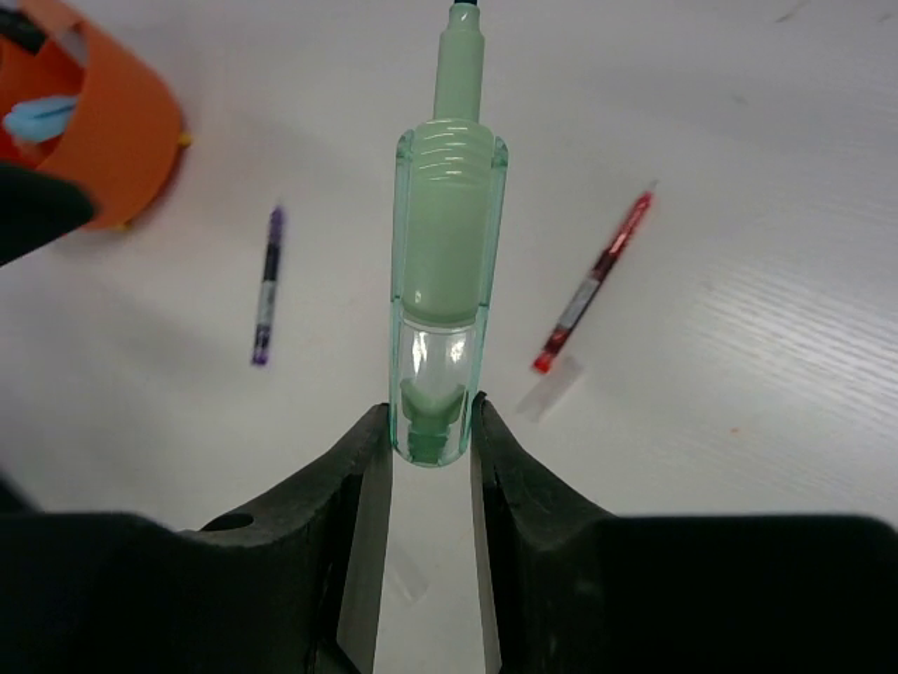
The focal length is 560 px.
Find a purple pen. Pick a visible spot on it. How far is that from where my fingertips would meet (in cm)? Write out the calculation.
Where the fingertips would meet: pixel (432, 413), depth ≈ 14.9 cm
Purple pen: pixel (275, 225), depth ≈ 39.5 cm
Ahead = object depth - fingertip depth = 39.5 - 14.9 = 24.6 cm
Right of the fingertips ≈ -12.0 cm
Down from the fingertips ≈ -10.2 cm
Distance = √(ahead² + right² + down²) = √(24.6² + (-12.0)² + (-10.2)²) = 29.2 cm
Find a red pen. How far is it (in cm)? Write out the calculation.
Pixel: (578, 305)
Edges: (537, 371), (655, 181)
Span in pixels = √((655 - 537)² + (371 - 181)²) = 224 px
Physical span ≈ 12.4 cm
Depth = focal length × physical span / span in pixels = 560 × 12.4 / 224 = 31.0 cm
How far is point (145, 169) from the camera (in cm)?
41.1
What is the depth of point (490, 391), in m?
0.32
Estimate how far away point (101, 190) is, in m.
0.40
